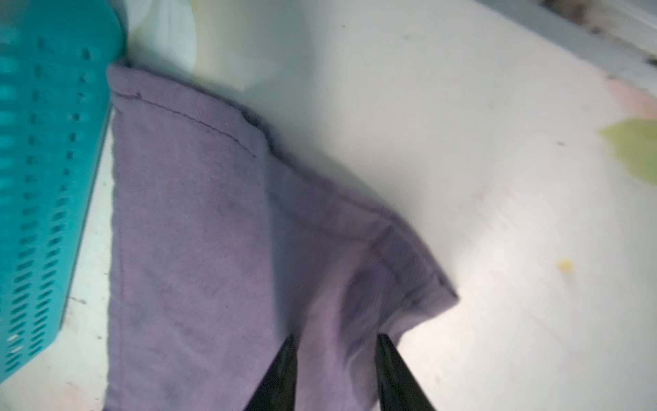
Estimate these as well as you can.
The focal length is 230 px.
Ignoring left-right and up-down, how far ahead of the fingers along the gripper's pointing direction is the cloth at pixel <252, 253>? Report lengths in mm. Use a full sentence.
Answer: In the pointing direction, the distance still to close between the jaws and the cloth at pixel <252, 253> is 42 millimetres.
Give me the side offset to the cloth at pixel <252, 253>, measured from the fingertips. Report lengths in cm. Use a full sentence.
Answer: To line the gripper up with the cloth at pixel <252, 253>, it needs to move 4.2 centimetres to the left.
